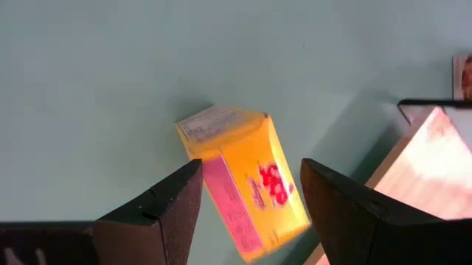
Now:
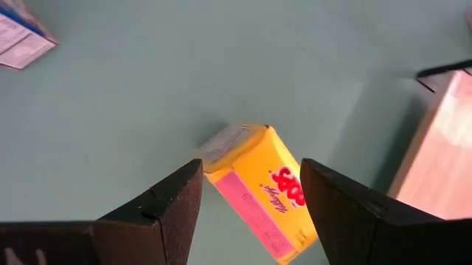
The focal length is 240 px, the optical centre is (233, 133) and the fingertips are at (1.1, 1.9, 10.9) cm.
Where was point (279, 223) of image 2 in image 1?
[255, 219]
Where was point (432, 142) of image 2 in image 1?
[400, 166]
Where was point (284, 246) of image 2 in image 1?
[253, 243]
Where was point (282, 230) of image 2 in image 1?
[256, 226]
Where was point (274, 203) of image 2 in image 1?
[255, 197]
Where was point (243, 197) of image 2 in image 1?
[224, 186]
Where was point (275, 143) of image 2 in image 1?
[270, 135]
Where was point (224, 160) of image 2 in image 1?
[211, 142]
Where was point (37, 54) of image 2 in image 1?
out of view
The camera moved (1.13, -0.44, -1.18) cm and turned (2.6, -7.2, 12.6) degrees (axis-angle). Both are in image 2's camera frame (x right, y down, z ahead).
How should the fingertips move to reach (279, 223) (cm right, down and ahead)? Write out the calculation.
Match in image 1: (255, 219)
Lens distortion: small
Corrected for the turn = (255, 219) rotated by (-2.6, 7.2, -12.6) degrees = (307, 223)
Parallax in x = 307 - 279 = 28 px
Pixels from centre = 307 - 233 = 74 px
Depth = (focal length × move right - pixels from centre × move ahead) / parallax = (240 × 1.13 - 74 × (-1.18)) / 28 = (271.2 - (-87.32)) / 28 = 358.52 / 28 = 12.8 cm
Right of the camera = (x - centre x) × depth / focal length = (279 - 233) × 12.8 / 240 = 2.5 cm
Down from the camera = (y - centre y) × depth / focal length = (223 - 133) × 12.8 / 240 = 4.8 cm
From the fingertips = (right, down, depth) - fingertips = (2.5, 4.8, 12.8) - (1.1, 1.9, 10.9) = (1.4, 2.9, 1.9) cm
Between the fingers? no
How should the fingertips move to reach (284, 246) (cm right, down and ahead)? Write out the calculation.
Match in image 1: (253, 243)
Lens distortion: small
Corrected for the turn = (253, 243) rotated by (-2.6, 7.2, -12.6) degrees = (311, 249)
Parallax in x = 311 - 284 = 27 px
Pixels from centre = 311 - 233 = 78 px
Depth = (focal length × move right - pixels from centre × move ahead) / parallax = (240 × 1.13 - 78 × (-1.18)) / 27 = (271.2 - (-92.04)) / 27 = 363.24 / 27 = 13.5 cm
Right of the camera = (x - centre x) × depth / focal length = (284 - 233) × 13.5 / 240 = 2.9 cm
Down from the camera = (y - centre y) × depth / focal length = (246 - 133) × 13.5 / 240 = 6.4 cm
From the fingertips = (right, down, depth) - fingertips = (2.9, 6.4, 13.5) - (1.1, 1.9, 10.9) = (1.8, 4.5, 2.6) cm
Between the fingers? no
